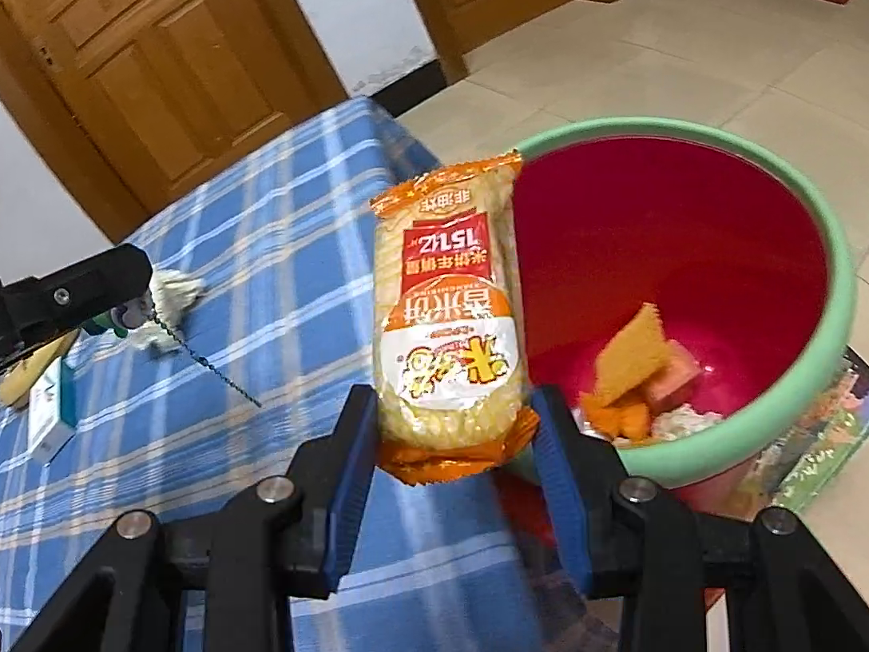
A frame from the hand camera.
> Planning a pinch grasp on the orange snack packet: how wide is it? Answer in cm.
3.9 cm
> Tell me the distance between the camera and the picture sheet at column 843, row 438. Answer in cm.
32.8 cm
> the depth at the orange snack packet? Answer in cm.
12.6 cm
